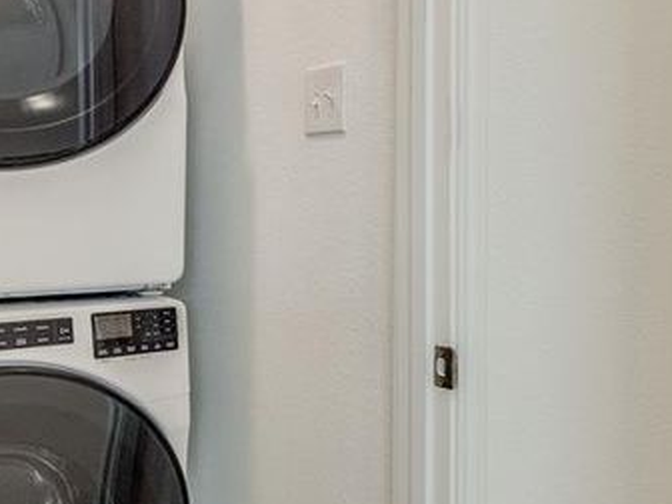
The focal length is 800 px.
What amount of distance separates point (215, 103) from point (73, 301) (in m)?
0.47

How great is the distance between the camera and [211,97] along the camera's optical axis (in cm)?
168

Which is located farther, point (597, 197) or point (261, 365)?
point (261, 365)

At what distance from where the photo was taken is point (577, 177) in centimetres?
119

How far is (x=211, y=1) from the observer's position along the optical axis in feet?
5.46

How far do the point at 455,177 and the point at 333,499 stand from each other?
1.98 feet

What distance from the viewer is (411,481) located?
3.77 feet

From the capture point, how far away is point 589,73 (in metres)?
1.19

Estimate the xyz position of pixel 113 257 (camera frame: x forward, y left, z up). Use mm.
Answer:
(1451, 364, -4)

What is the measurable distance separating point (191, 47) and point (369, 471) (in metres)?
0.97

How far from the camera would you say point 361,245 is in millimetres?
1262

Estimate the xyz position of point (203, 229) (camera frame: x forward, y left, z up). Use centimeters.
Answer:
(171, 26, 5)

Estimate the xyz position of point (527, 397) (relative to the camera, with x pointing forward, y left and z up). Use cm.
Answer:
(115, -28, -21)

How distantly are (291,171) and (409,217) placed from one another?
1.17 ft

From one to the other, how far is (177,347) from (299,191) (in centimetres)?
35

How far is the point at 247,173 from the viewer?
1.55 metres

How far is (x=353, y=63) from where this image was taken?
126 cm

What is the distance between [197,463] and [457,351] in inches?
33.6

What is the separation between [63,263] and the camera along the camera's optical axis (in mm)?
1410

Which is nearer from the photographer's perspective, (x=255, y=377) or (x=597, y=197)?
(x=597, y=197)
